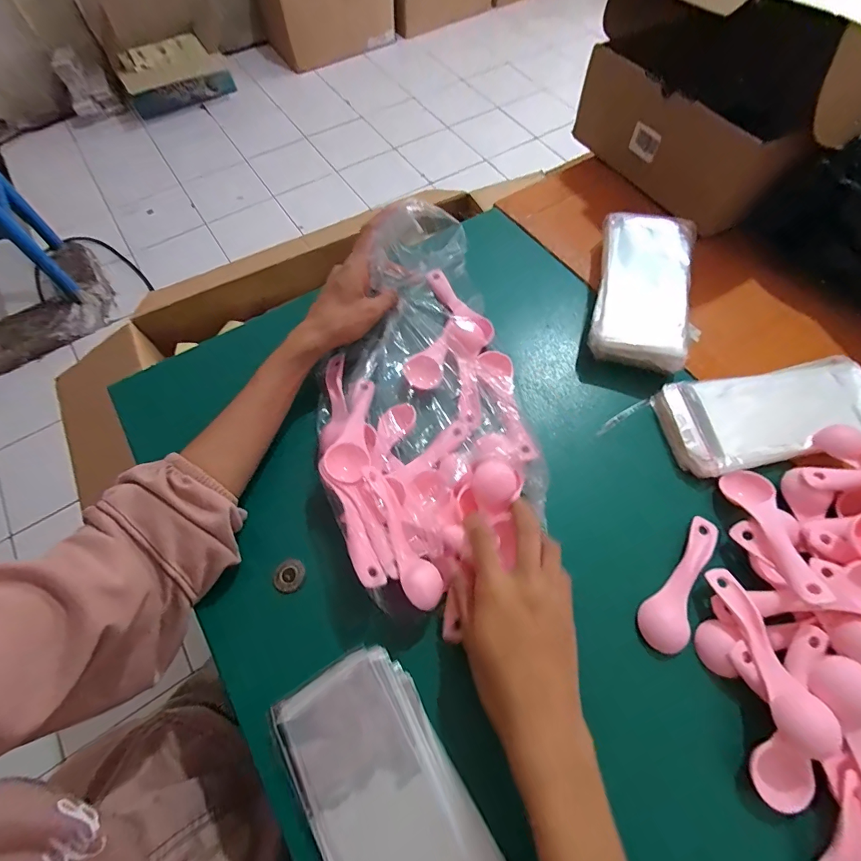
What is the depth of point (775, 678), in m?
0.269
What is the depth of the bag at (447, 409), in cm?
34.5
